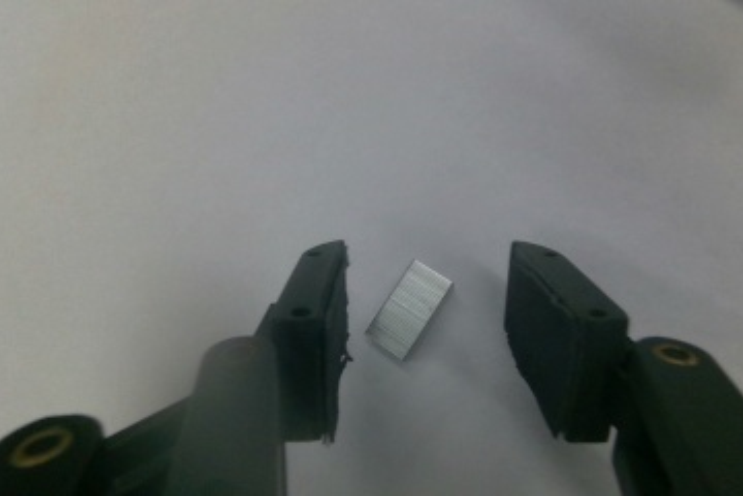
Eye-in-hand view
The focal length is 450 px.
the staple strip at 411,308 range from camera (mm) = 123
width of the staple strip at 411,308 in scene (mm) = 13
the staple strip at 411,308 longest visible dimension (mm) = 26
